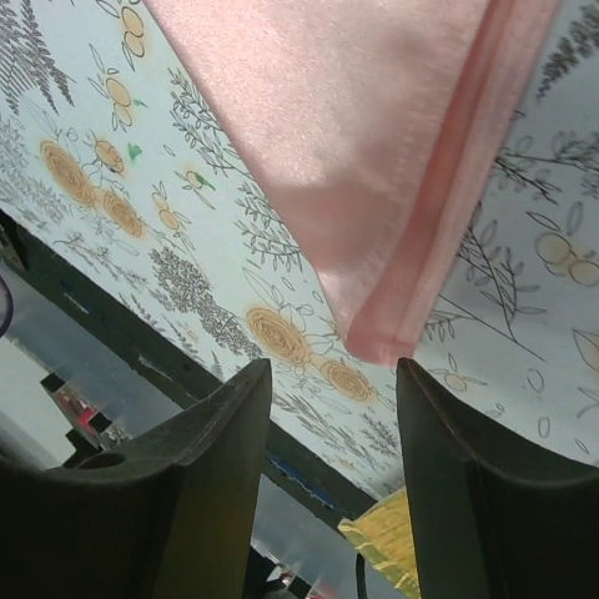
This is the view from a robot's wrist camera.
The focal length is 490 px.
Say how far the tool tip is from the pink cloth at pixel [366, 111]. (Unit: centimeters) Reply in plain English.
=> Looks like 7.3 centimetres.
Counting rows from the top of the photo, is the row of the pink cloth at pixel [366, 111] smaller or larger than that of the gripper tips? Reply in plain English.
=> The row number is smaller for the pink cloth at pixel [366, 111].
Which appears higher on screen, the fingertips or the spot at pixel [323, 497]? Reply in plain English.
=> The fingertips are higher in the 2D image.
